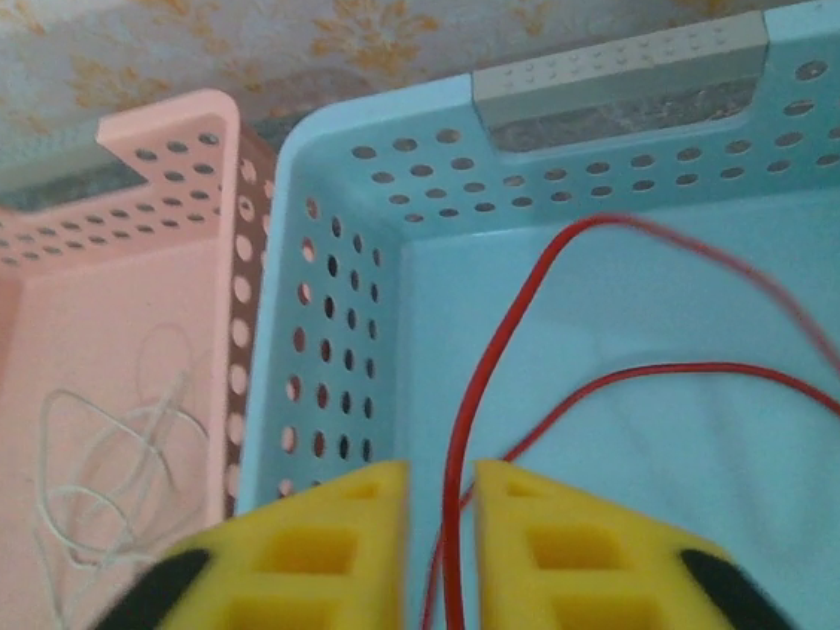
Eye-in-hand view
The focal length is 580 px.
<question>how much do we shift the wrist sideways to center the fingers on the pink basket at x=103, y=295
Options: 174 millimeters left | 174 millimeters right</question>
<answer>174 millimeters left</answer>
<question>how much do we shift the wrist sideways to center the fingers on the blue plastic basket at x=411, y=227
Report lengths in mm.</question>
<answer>13 millimeters left</answer>
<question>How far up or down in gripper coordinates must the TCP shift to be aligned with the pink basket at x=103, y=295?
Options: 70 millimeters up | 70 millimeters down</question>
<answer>70 millimeters down</answer>
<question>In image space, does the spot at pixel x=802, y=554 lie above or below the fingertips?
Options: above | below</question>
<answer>below</answer>
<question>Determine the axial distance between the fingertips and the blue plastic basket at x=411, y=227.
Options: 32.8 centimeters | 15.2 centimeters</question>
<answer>15.2 centimeters</answer>
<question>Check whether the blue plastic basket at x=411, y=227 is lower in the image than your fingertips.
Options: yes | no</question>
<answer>no</answer>
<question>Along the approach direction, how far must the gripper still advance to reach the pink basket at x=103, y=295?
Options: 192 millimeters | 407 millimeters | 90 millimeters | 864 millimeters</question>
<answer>192 millimeters</answer>
